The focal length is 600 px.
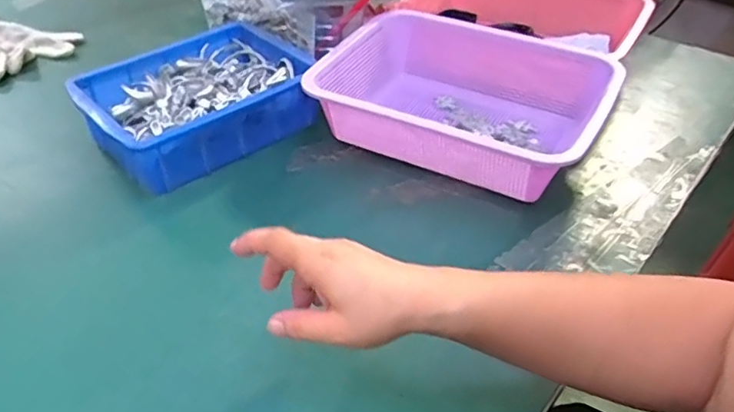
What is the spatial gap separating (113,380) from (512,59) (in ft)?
1.937

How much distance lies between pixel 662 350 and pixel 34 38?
889 millimetres

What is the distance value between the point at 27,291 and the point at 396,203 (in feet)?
1.162

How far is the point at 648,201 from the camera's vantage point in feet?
2.065

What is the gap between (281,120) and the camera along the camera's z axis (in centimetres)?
69.5

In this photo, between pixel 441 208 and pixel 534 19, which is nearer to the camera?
pixel 441 208

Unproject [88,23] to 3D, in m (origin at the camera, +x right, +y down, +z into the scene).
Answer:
(-0.450, -0.294, 0.969)

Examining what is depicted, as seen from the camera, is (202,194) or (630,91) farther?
(630,91)

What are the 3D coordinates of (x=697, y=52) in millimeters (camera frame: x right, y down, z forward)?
(475, -220, 897)

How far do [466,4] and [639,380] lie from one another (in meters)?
0.668

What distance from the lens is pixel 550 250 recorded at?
0.578 m

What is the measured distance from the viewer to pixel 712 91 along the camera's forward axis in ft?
2.690

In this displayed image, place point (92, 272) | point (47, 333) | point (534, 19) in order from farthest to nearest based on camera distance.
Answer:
point (534, 19)
point (92, 272)
point (47, 333)

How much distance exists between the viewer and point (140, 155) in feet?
1.930

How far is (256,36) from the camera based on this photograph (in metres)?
0.758

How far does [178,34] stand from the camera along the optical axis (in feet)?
2.942

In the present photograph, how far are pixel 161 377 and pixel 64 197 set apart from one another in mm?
280

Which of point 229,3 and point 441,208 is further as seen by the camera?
point 229,3

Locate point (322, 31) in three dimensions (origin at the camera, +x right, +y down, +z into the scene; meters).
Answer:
(-0.054, -0.209, 0.731)

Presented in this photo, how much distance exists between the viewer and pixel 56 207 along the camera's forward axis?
0.621 metres

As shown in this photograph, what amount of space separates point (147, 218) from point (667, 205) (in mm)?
531

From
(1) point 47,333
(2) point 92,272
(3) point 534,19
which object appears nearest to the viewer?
(1) point 47,333

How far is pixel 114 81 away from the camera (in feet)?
2.245
